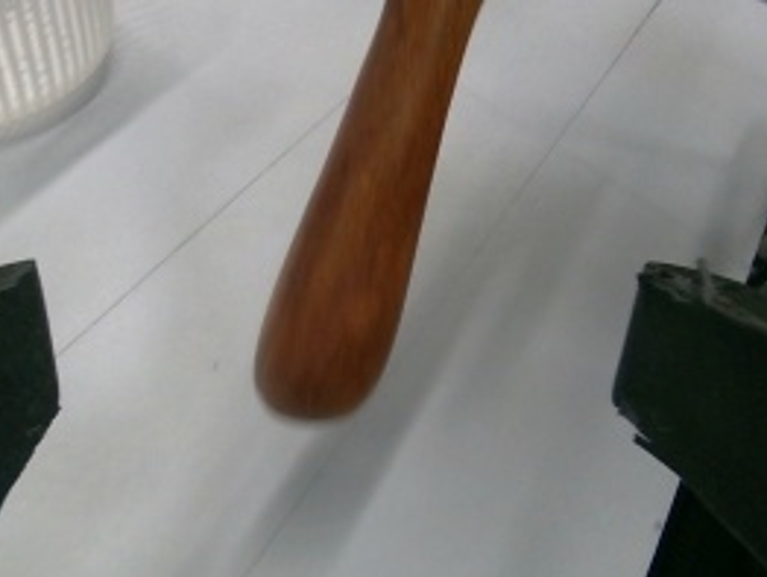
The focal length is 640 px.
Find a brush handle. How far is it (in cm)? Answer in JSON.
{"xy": [335, 303], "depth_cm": 13.1}
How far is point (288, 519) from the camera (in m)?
0.200
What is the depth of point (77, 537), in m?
0.185
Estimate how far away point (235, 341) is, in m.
0.227
